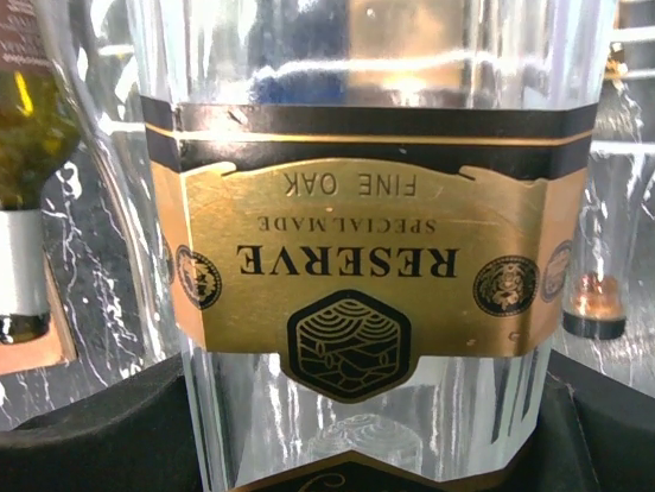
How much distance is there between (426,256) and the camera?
0.245 ft

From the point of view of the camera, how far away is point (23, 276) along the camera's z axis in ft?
0.888

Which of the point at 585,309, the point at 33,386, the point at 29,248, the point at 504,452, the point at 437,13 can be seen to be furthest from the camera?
the point at 33,386

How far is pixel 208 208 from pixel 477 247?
39mm

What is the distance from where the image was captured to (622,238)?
0.281 m

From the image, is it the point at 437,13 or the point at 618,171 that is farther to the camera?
the point at 618,171

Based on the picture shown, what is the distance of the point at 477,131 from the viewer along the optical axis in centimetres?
6.8

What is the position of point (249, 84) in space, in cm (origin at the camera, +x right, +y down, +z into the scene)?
(-1.0, -2.1, 6.9)

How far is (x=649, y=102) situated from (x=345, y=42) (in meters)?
0.252

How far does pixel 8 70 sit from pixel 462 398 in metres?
0.241

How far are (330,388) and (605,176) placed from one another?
10.21 inches

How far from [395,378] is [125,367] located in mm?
437

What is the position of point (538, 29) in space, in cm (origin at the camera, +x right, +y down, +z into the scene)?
(2.7, -2.8, 6.5)

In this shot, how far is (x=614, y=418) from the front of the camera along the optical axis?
0.215 feet

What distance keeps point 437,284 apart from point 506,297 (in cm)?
1.1

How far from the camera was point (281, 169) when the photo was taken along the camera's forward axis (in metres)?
0.073

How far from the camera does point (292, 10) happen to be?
6.7 cm

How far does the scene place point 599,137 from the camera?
0.270 meters

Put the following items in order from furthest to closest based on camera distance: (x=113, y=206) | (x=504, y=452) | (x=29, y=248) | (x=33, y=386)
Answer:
(x=33, y=386) > (x=113, y=206) > (x=29, y=248) > (x=504, y=452)

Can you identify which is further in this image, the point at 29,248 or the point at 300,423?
the point at 29,248

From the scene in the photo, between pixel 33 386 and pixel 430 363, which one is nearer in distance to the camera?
pixel 430 363

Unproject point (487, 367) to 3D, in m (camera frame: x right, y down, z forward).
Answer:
(0.026, 0.020, 0.080)

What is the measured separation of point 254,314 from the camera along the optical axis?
3.16 inches
